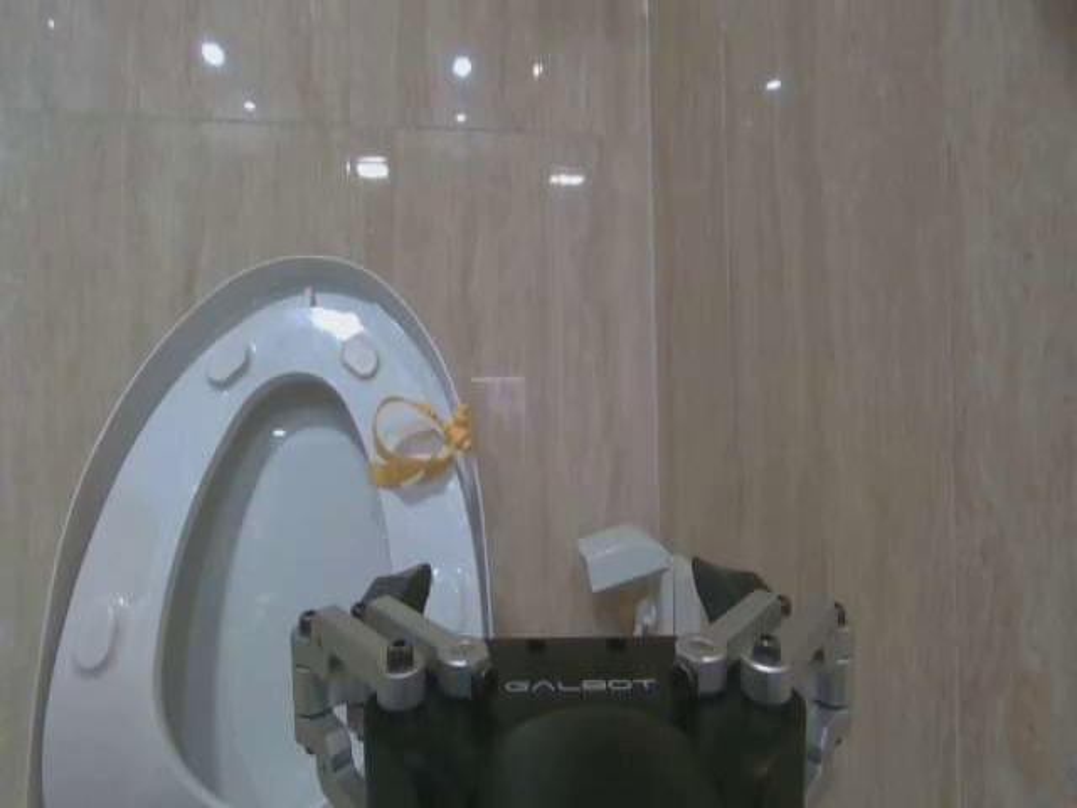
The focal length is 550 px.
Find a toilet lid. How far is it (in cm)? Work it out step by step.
Location: (229, 514)
Endpoints: (64, 533), (482, 533)
Size in the image = 482 - 64 = 418 px
Physical size ≈ 36.8 cm
Depth = focal length × physical size / size in the image = 550 × 36.8 / 418 = 48.4 cm
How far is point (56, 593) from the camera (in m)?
0.466
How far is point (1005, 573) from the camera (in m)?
0.343
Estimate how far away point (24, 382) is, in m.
0.741
